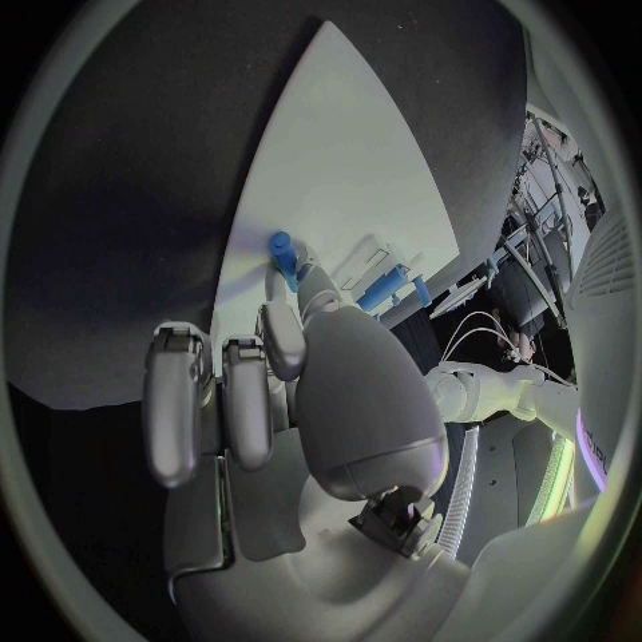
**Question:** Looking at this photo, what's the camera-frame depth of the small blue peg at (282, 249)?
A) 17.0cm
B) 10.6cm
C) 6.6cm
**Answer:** B)

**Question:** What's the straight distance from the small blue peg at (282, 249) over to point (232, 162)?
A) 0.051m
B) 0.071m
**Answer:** A)

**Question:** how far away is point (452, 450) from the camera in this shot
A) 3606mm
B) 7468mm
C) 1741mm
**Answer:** C)

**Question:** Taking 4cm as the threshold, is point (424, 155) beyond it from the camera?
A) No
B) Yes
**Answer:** B)

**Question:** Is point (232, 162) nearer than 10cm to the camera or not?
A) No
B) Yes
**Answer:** B)

